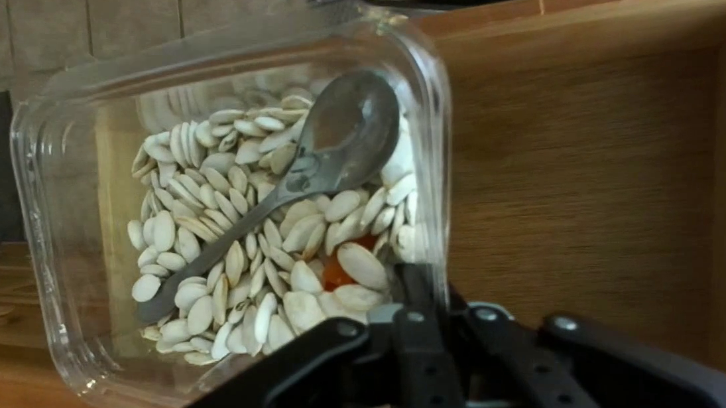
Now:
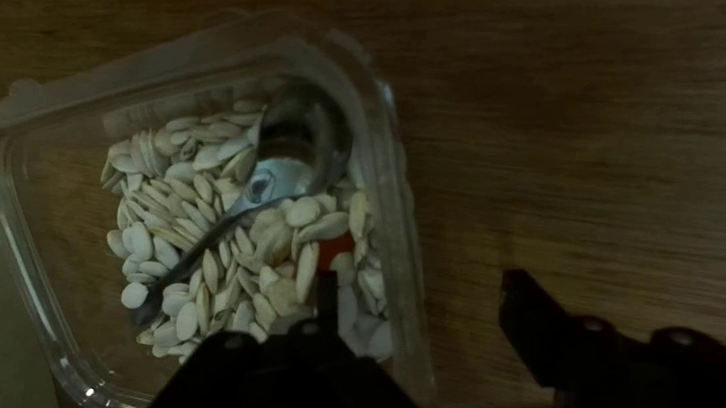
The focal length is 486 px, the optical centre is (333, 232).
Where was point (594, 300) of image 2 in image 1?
[534, 217]
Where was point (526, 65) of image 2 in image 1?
[484, 125]
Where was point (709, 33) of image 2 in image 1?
[543, 104]
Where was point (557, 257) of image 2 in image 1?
[514, 201]
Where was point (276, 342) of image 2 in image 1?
on the gripper
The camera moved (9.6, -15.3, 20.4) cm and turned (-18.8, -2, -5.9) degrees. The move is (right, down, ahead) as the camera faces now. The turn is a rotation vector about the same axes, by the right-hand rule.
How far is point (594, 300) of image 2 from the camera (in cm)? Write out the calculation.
In image 1: (534, 217)
Lens distortion: small
With the camera's turn undone = (534, 217) rotated by (18.8, 2, 5.9) degrees = (576, 73)
Disparity in y = 73 − 300 = -227 px
Pixels from centre = 73 − 232 = -159 px
Depth = (focal length × move down − pixels from centre × move ahead) / disparity = (486 × (-15.3) − (-159) × 20.4) / (-227) = (-7435.8 − (-3243.6)) / (-227) = -4192.2 / (-227) = 18.5 cm
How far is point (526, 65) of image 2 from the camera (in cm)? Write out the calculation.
In image 1: (484, 125)
Lens distortion: small
With the camera's turn undone = (484, 125) rotated by (18.8, 2, 5.9) degrees = (546, -44)
Disparity in y = -44 − 65 = -109 px
Pixels from centre = -44 − 232 = -276 px
Depth = (focal length × move down − pixels from centre × move ahead) / disparity = (486 × (-15.3) − (-276) × 20.4) / (-109) = (-7435.8 − (-5630.4)) / (-109) = -1805.4 / (-109) = 16.6 cm
